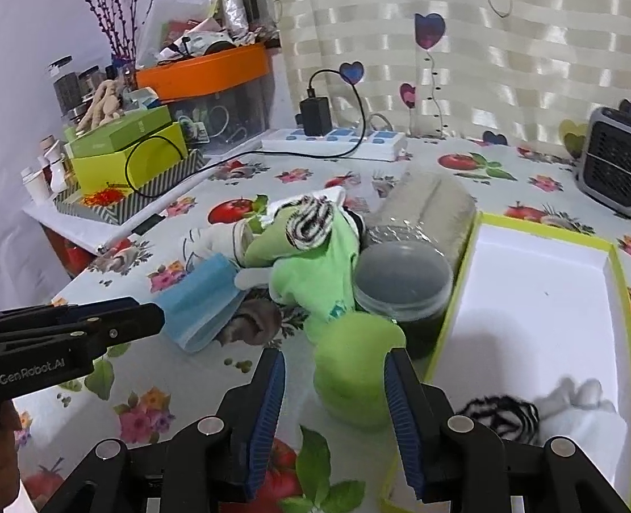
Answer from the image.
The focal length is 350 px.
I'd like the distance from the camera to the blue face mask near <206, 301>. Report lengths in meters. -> 0.29 meters.
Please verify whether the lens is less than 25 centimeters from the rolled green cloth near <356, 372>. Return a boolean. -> True
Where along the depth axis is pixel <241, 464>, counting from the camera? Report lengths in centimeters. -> 7 centimeters.
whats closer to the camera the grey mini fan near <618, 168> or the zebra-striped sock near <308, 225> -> The zebra-striped sock.
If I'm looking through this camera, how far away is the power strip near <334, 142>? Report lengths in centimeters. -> 56 centimeters.
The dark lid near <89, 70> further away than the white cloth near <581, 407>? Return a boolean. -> True
